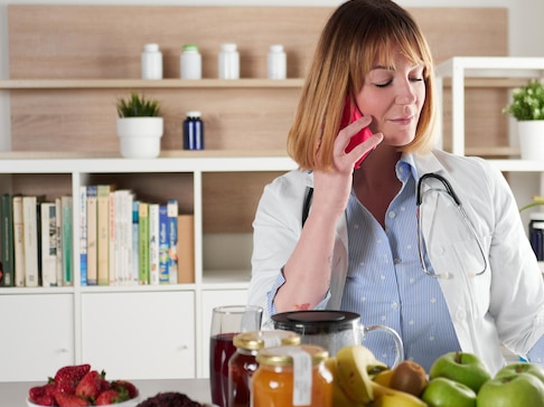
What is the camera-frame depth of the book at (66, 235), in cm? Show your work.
Opposite edges: (66, 196), (66, 285)
Physical size across the line of sight ≈ 32.3 cm
Size in pixels = 285 - 196 = 89 px
Focal length ≈ 920 px
Distance = focal length * physical size / size in pixels = 920 * 32.3 / 89 = 333.9 cm
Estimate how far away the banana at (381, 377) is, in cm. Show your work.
Opposite edges: (372, 379), (391, 379)
Physical size across the line of sight ≈ 2.6 cm
Size in pixels = 391 - 372 = 19 px
Distance = focal length * physical size / size in pixels = 920 * 2.6 / 19 = 125.9 cm
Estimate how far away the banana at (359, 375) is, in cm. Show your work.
Opposite edges: (361, 345), (361, 403)
Physical size across the line of sight ≈ 7.7 cm
Size in pixels = 403 - 345 = 58 px
Distance = focal length * physical size / size in pixels = 920 * 7.7 / 58 = 122.1 cm
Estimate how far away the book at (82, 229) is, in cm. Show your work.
Opposite edges: (83, 185), (83, 285)
Physical size across the line of sight ≈ 35.8 cm
Size in pixels = 285 - 185 = 100 px
Distance = focal length * physical size / size in pixels = 920 * 35.8 / 100 = 329.4 cm
